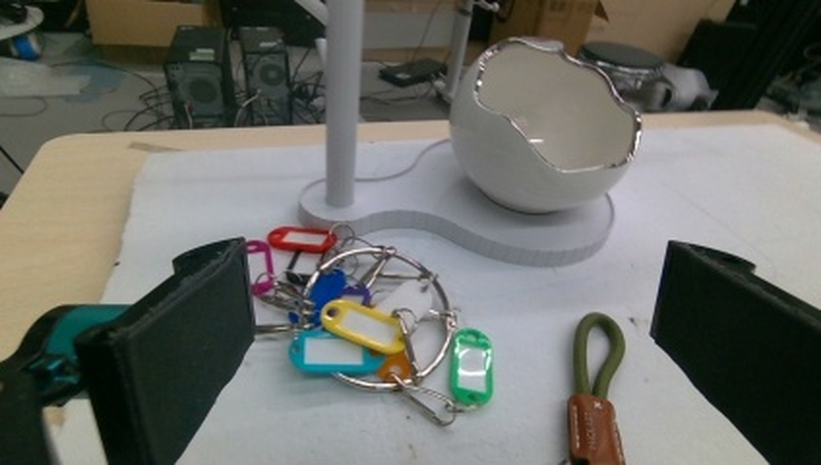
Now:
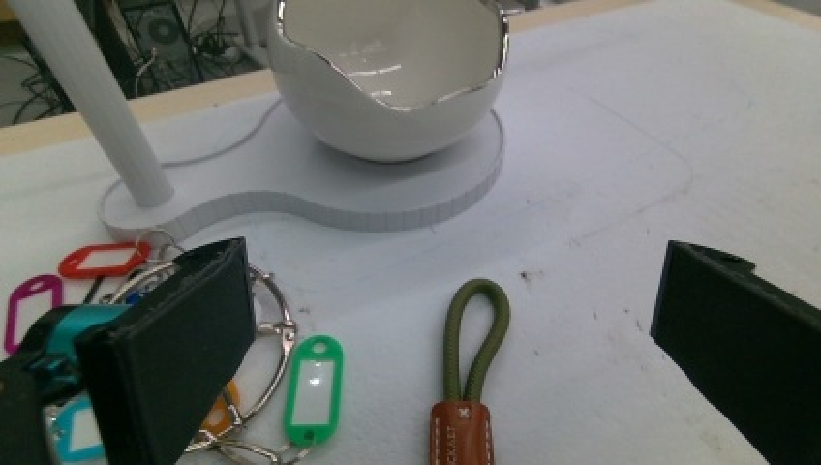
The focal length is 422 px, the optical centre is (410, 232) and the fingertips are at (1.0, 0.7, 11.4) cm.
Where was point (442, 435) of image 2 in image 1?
[580, 418]
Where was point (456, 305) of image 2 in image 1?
[582, 328]
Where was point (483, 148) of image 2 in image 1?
[595, 216]
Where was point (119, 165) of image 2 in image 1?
[331, 169]
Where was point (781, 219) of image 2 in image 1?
out of view
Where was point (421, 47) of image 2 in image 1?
[560, 128]
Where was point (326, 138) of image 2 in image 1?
[480, 183]
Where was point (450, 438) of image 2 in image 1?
[588, 420]
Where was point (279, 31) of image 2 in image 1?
[475, 96]
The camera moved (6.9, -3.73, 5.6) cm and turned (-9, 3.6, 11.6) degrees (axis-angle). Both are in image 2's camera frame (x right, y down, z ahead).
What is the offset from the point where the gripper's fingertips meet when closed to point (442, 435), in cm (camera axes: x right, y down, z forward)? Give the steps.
Match in image 1: (580, 418)
Lens distortion: small
With the camera's turn undone = (580, 418) rotated by (9, -3.6, -11.6) degrees = (568, 308)
Parallax in y = 308 − 435 = -127 px
Pixels from centre = 308 − 232 = 76 px
Depth = (focal length × move down − pixels from centre × move ahead) / parallax = (422 × (-3.73) − 76 × 5.6) / (-127) = (-1574.06 − 425.6) / (-127) = -1999.66 / (-127) = 15.7 cm
Right of the camera = (x − centre x) × depth / focal length = (442 − 410) × 15.7 / 422 = 1.2 cm
Down from the camera = (y − centre y) × depth / focal length = (435 − 232) × 15.7 / 422 = 7.6 cm
From the fingertips = (right, down, depth) − fingertips = (1.2, 7.6, 15.7) − (1.0, 0.7, 11.4) = (0.2, 6.9, 4.3) cm
Between the fingers? no
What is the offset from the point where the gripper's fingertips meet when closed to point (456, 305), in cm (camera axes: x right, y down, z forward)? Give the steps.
Match in image 1: (582, 328)
Lens distortion: small
With the camera's turn undone = (582, 328) rotated by (9, -3.6, -11.6) degrees = (558, 227)
Parallax in x = 558 − 456 = 102 px
Pixels from centre = 558 − 410 = 148 px
Depth = (focal length × move right − pixels from centre × move ahead) / parallax = (422 × 6.9 − 148 × 5.6) / 102 = (2911.8 − 828.8) / 102 = 2083 / 102 = 20.4 cm
Right of the camera = (x − centre x) × depth / focal length = (456 − 410) × 20.4 / 422 = 2.2 cm
Down from the camera = (y − centre y) × depth / focal length = (305 − 232) × 20.4 / 422 = 3.5 cm
From the fingertips = (right, down, depth) − fingertips = (2.2, 3.5, 20.4) − (1.0, 0.7, 11.4) = (1.2, 2.8, 9.0) cm
Between the fingers? no
